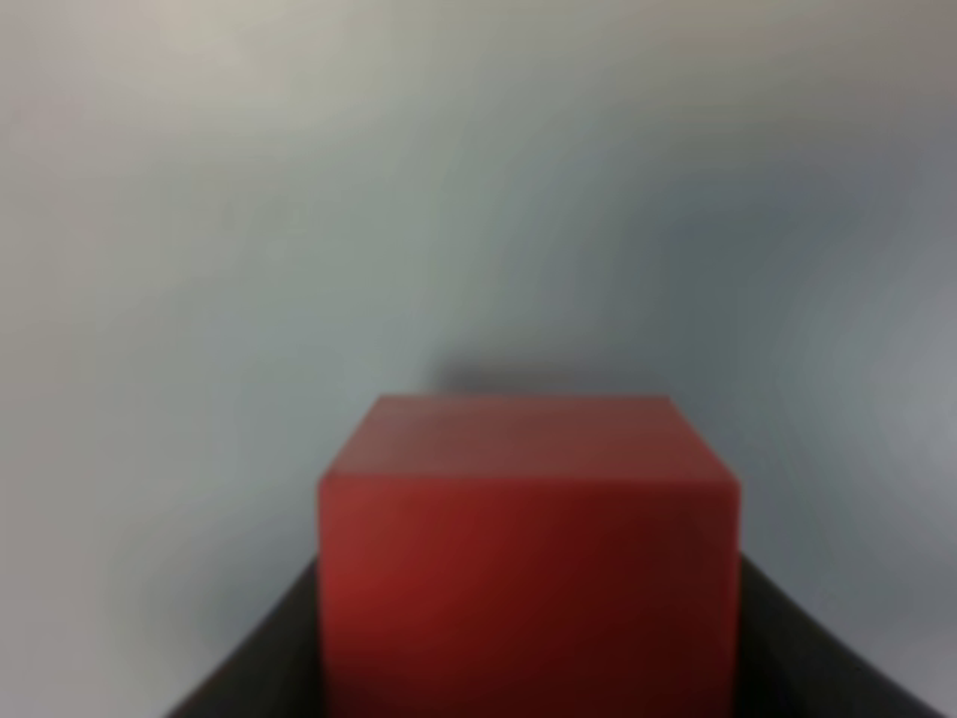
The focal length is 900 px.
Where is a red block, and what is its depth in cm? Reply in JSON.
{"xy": [530, 554], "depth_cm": 9.4}
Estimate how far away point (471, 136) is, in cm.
14.3
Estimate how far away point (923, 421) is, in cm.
16.8
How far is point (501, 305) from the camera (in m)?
0.15
